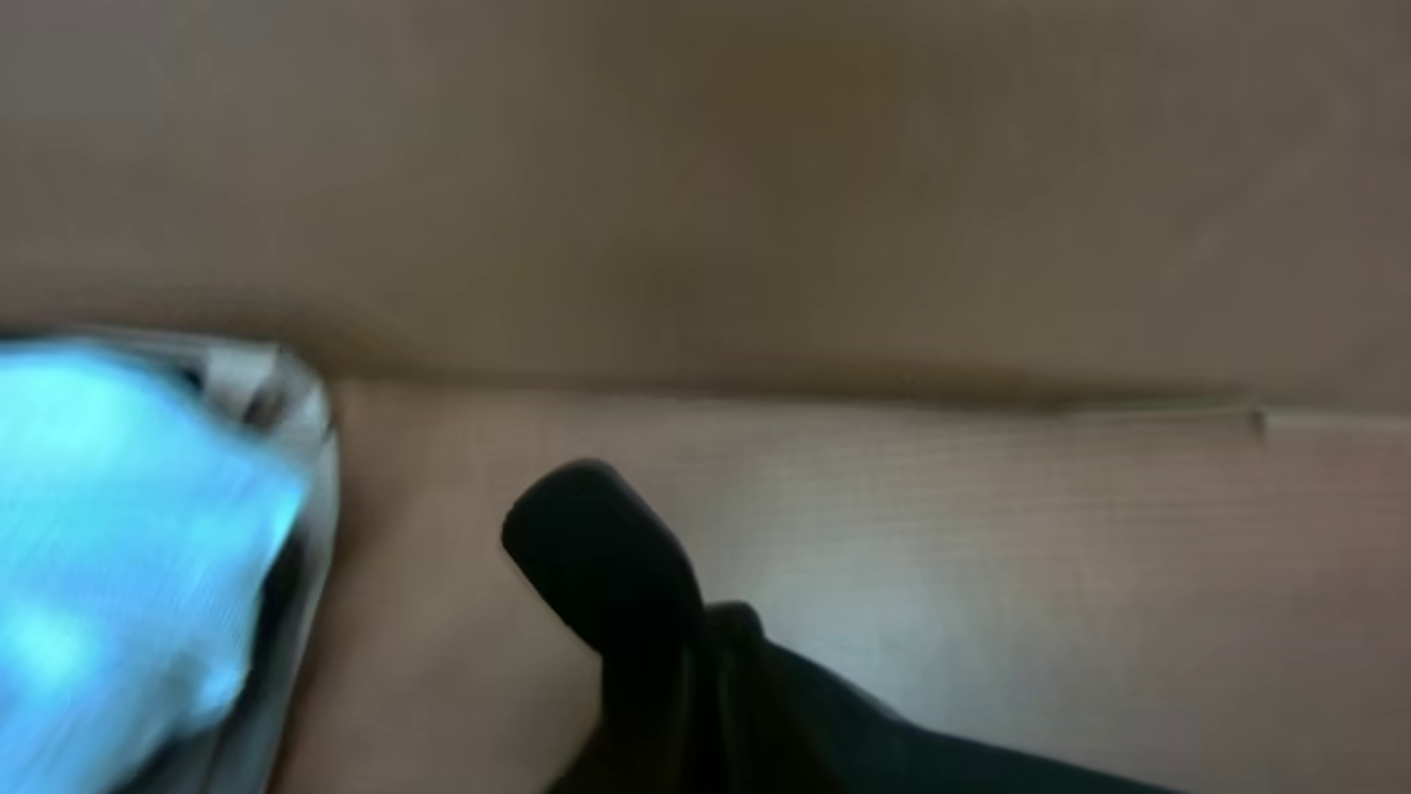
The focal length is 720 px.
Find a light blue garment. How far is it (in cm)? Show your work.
Pixel: (148, 497)
Edge pixels: (153, 371), (153, 750)
Apparent size = 750 - 371 = 379 px
Real size ≈ 9.4 cm
Distance = focal length × real size / apparent size = 720 × 9.4 / 379 = 17.9 cm
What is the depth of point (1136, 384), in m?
0.30
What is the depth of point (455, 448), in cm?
32.4
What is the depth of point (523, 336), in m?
0.28
